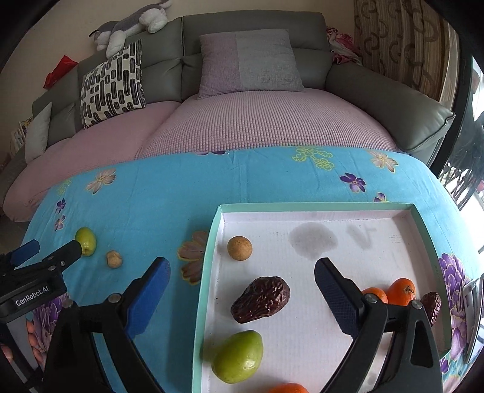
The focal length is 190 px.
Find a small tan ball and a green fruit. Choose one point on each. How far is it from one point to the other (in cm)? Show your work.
Small tan ball: at (239, 247), depth ≈ 18.5 cm
Green fruit: at (86, 241), depth ≈ 20.4 cm
Offset across the image ≈ 23.2 cm
Depth offset = 20.4 - 18.5 = 1.9 cm
Straight-line distance = √(offset across the image² + depth offset²) = √(23.2² + 1.9²) = 23.3 cm
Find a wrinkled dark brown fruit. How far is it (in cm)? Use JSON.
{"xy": [260, 299], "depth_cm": 14.2}
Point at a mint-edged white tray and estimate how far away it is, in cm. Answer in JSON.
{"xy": [211, 241], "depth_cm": 18.7}
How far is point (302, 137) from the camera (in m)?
0.380
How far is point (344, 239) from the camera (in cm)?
20.2
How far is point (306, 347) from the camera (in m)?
0.130
